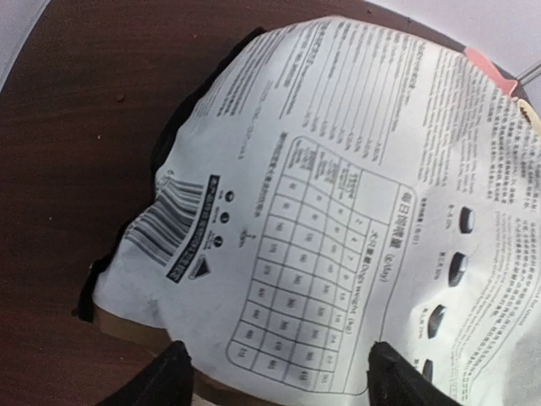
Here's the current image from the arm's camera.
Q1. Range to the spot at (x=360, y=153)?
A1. 13.8 centimetres

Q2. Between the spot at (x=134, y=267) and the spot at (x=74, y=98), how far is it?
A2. 22.4 centimetres

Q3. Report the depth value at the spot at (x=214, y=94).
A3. 16.1 centimetres

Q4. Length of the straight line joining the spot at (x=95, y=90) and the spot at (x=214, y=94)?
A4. 16.9 centimetres

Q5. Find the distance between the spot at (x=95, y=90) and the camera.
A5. 23.1 centimetres

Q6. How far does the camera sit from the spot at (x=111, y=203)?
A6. 21.2 centimetres

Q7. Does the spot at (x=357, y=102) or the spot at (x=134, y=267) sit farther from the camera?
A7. the spot at (x=357, y=102)

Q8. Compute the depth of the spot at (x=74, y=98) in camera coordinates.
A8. 22.2 centimetres

